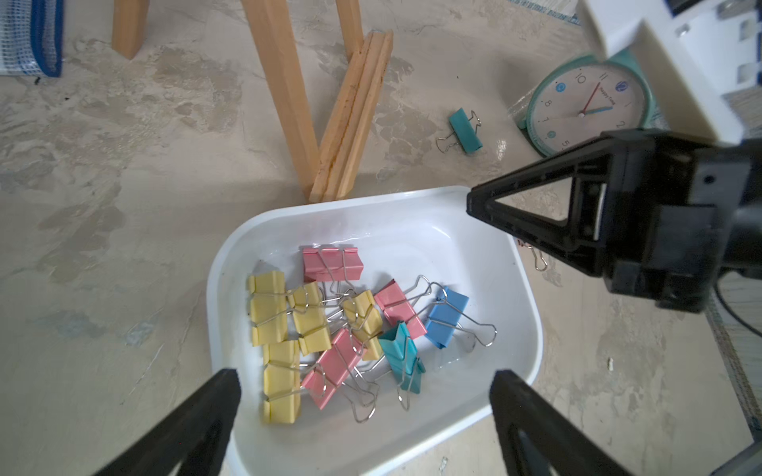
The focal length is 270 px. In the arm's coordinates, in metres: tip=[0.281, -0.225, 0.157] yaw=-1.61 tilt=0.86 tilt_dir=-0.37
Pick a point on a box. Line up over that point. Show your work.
Box: pixel (537, 322)
Going straight down, the gripper lands at: (311, 353)
Error right in the image ≈ 0.178 m
Error up in the image ≈ 0.021 m
Image right, in the arm's axes = (cos(yaw), sin(yaw)) = (cos(-1.61), sin(-1.61)) = (-0.039, -0.999)
Image up, in the arm's axes = (-sin(yaw), cos(yaw)) = (0.999, -0.039)
Move = error right × image right + error up × image up = 0.178 × (-0.039, -0.999) + 0.021 × (0.999, -0.039) = (0.014, -0.179) m
New position = tip + move = (0.281, -0.225) + (0.014, -0.179) = (0.295, -0.404) m
Distance to move = √(0.014² + (-0.179)²) = 0.180 m
Already lined up (within 0.02 m)? 0.180 ≥ 0.02, so no
